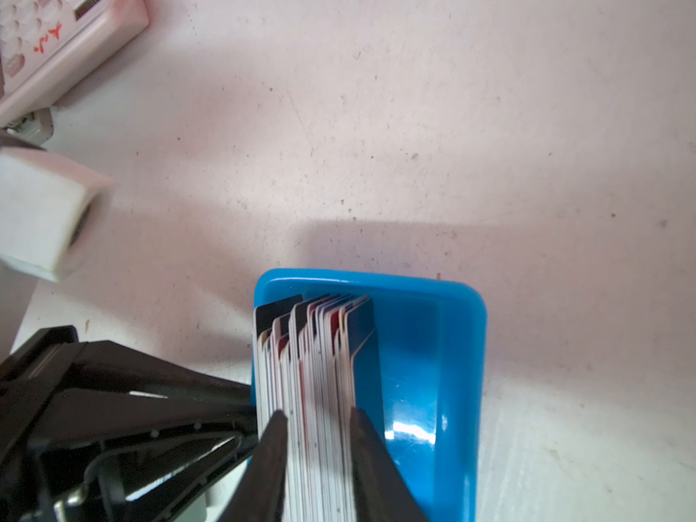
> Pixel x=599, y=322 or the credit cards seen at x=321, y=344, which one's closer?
The credit cards seen at x=321, y=344.
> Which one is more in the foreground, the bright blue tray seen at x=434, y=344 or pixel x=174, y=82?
The bright blue tray seen at x=434, y=344.
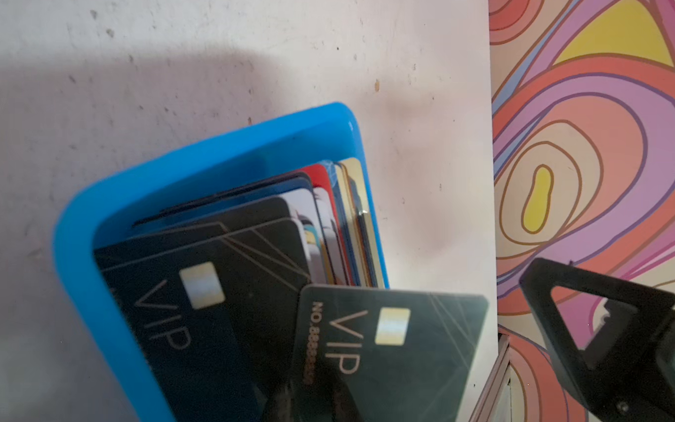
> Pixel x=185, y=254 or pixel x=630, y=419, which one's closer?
Pixel x=185, y=254.
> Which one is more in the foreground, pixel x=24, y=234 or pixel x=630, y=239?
Pixel x=24, y=234.
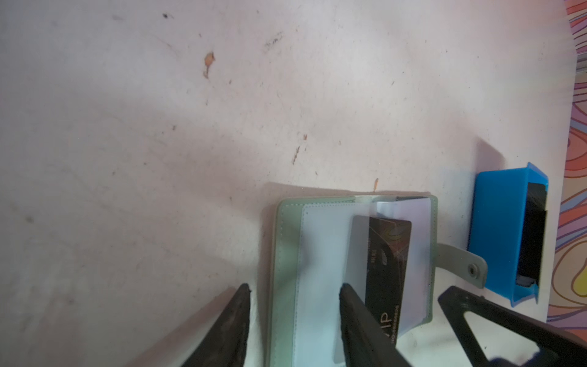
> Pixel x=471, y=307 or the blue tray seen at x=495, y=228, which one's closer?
Pixel x=471, y=307.
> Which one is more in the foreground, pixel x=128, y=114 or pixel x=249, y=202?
Pixel x=128, y=114.
